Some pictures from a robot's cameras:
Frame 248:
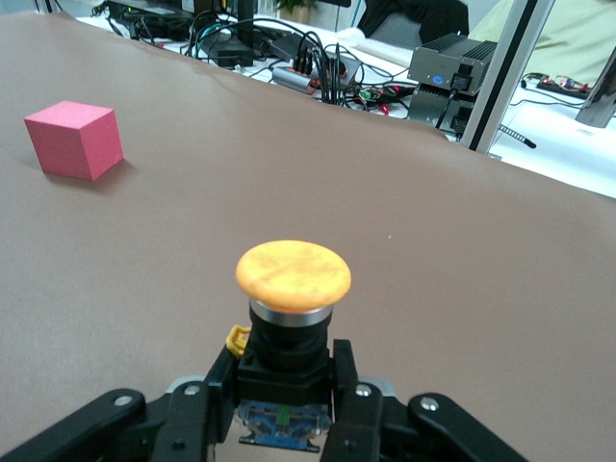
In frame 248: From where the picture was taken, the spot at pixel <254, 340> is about 13.0 cm away.
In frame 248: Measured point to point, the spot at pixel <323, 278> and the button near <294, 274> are 1.0 cm apart.
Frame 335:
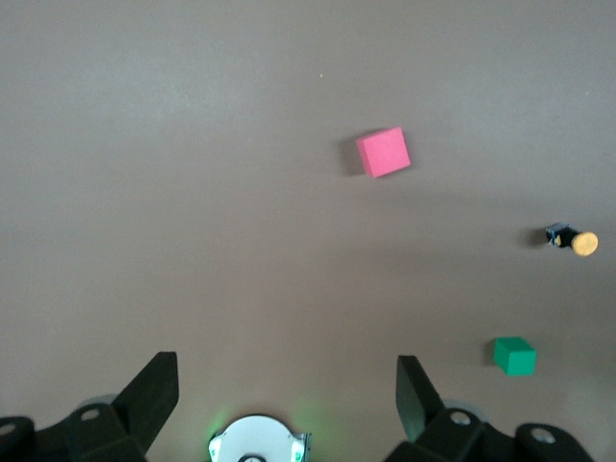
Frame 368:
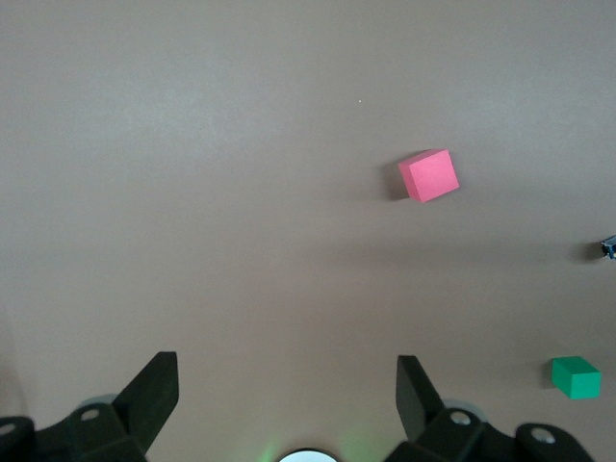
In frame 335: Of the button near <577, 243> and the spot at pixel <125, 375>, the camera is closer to the button near <577, 243>.
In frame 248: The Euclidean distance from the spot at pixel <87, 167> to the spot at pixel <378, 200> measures 31.4 cm.
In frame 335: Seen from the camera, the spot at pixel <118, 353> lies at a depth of 69.2 cm.
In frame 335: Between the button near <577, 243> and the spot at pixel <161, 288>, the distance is 69.8 cm.
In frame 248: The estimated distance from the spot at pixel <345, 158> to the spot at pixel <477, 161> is 20.2 cm.
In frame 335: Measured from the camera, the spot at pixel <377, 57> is 57.6 cm away.
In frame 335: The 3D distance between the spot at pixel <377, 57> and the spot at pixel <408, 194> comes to 22.5 cm.
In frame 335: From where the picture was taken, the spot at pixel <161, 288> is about 66.1 cm away.
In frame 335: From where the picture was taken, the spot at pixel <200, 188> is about 61.8 cm away.
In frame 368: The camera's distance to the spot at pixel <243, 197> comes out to 59.9 cm.
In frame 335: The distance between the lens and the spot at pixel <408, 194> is 63.4 cm.
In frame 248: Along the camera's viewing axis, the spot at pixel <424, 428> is 10.2 cm out.
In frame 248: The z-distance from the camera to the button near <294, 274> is 11.8 cm.
